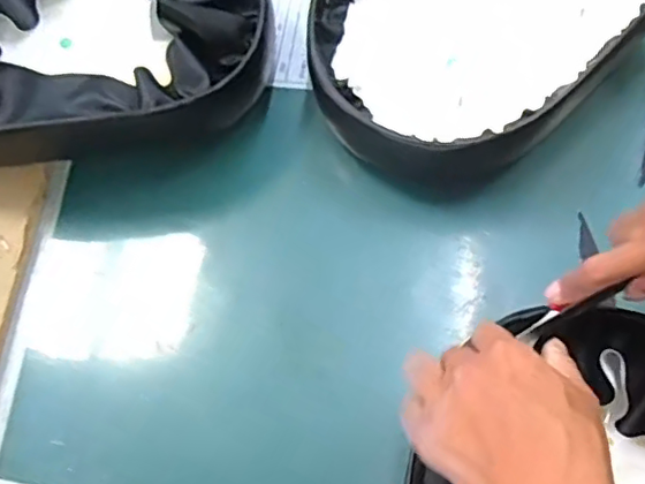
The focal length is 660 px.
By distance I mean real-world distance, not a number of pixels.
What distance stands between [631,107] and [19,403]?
0.515 metres

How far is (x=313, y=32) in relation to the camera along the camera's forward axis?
1.674 ft

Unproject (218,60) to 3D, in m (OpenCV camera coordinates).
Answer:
(-0.074, -0.133, 0.523)

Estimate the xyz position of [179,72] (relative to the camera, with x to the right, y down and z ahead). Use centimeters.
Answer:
(-10.0, -12.1, 51.0)

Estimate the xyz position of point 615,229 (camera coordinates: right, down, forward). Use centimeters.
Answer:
(16.7, -0.7, 35.7)

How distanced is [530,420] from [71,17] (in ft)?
1.525

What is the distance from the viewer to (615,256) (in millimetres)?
331

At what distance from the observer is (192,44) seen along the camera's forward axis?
1.680 feet

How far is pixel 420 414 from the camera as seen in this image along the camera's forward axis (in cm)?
31.5

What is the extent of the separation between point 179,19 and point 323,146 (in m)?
0.140

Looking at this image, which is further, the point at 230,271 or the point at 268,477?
the point at 230,271

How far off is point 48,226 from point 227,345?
0.571 feet

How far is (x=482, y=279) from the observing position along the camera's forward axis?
48.5 centimetres

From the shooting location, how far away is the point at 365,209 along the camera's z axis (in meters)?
0.527

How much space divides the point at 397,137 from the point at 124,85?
210 millimetres

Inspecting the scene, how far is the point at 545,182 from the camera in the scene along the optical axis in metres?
0.501

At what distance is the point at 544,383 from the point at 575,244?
231 millimetres

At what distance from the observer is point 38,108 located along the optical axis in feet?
1.712

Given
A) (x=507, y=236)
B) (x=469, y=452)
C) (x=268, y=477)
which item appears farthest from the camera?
(x=507, y=236)

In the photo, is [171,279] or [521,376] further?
[171,279]

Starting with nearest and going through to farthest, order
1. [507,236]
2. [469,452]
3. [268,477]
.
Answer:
[469,452]
[268,477]
[507,236]

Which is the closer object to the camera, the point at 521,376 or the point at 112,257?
the point at 521,376

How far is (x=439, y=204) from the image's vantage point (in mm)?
510
